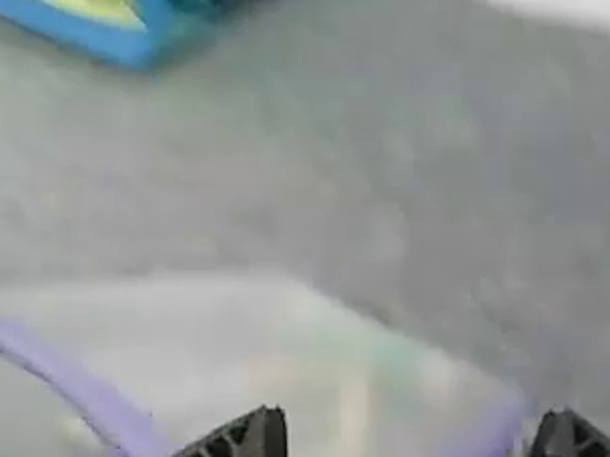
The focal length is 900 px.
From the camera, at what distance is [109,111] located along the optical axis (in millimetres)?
508

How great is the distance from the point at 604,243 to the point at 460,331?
7.8 cm

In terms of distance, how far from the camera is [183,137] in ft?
1.578

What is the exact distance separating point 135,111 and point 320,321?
0.190 m

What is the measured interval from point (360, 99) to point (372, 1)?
9.3cm

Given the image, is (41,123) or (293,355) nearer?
(293,355)

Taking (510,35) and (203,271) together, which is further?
(510,35)

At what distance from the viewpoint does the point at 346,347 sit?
366 millimetres

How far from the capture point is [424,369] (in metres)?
0.352

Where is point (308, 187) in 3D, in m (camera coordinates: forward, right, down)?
(0.437, 0.002, -0.020)

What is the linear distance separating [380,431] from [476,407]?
38 mm

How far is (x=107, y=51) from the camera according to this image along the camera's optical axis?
0.548 meters

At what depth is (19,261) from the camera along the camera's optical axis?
0.435 meters

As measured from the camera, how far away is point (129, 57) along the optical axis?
53.9 centimetres

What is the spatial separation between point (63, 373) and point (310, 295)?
207mm

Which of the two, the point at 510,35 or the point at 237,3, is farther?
the point at 237,3

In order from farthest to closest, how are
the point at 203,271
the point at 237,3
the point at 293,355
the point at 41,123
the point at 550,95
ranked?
the point at 237,3, the point at 41,123, the point at 550,95, the point at 203,271, the point at 293,355

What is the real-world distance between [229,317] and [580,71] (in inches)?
8.93

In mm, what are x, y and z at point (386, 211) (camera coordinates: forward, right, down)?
(417, 38, -8)

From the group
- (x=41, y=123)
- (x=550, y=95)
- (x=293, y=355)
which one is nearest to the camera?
(x=293, y=355)

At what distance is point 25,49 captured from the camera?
0.568 metres

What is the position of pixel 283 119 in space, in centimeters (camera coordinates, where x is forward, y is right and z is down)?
(47.7, -1.1, -5.7)

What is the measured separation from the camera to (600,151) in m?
0.422
